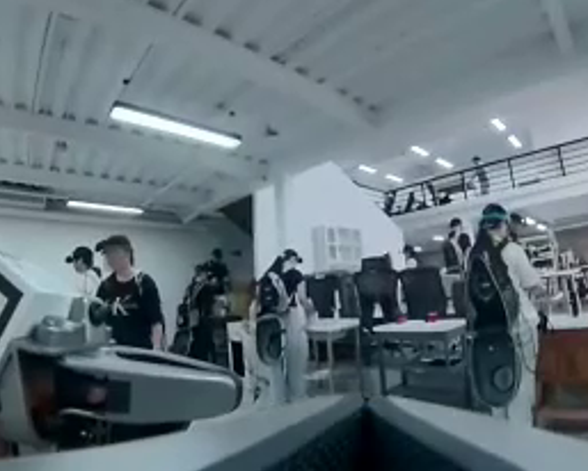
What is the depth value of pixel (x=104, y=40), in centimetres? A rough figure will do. 218 cm
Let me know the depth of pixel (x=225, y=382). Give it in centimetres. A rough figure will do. 18 cm
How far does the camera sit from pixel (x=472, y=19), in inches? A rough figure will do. 77 in
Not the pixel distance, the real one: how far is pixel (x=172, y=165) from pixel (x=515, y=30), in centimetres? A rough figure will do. 407 cm
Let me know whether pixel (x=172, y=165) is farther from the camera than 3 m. yes
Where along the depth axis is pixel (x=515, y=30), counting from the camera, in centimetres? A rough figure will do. 200 cm
